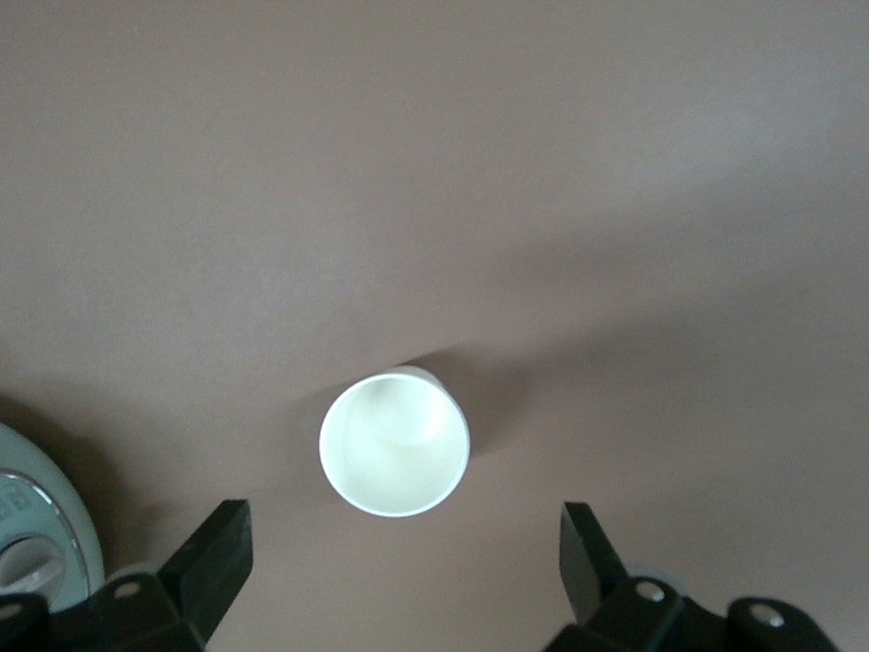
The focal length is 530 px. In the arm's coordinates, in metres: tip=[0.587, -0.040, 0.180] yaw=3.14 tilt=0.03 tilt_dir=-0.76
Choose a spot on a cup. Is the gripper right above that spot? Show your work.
Cup: pixel (394, 433)
Spot straight below the gripper: (429, 407)
Error right in the picture ~ -0.024 m
Error up in the picture ~ -0.017 m
Picture right, in the arm's axes = (cos(yaw), sin(yaw)) = (cos(3.14), sin(3.14)) = (-1.000, 0.002)
Picture up, in the arm's axes = (-sin(yaw), cos(yaw)) = (-0.002, -1.000)
Move = error right * picture right + error up * picture up = -0.024 * (-1.000, 0.002) + (-0.017) * (-0.002, -1.000) = (0.024, 0.017) m
Target = tip + move = (0.587, -0.040) + (0.024, 0.017) = (0.611, -0.023) m
Length of the move = sqrt(0.024**2 + 0.017**2) = 0.029 m
Lined up (within 0.02 m)? 0.029 >= 0.02, so no
